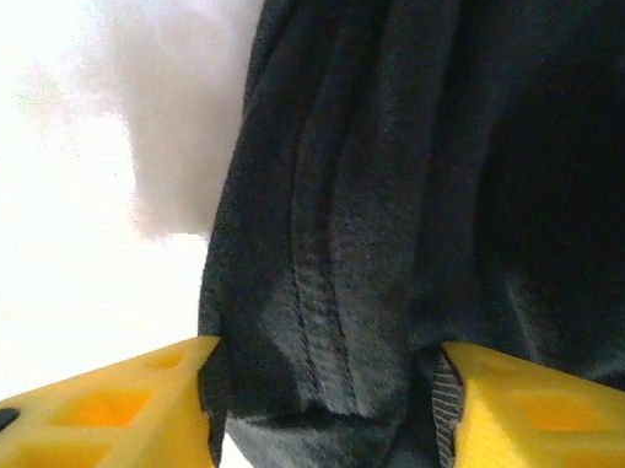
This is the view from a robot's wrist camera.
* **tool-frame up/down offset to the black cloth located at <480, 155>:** 3.7 cm up
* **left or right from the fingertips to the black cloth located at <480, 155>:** right
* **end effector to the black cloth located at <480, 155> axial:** 1.7 cm
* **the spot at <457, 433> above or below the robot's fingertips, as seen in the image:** below
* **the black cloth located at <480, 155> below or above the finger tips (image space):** above
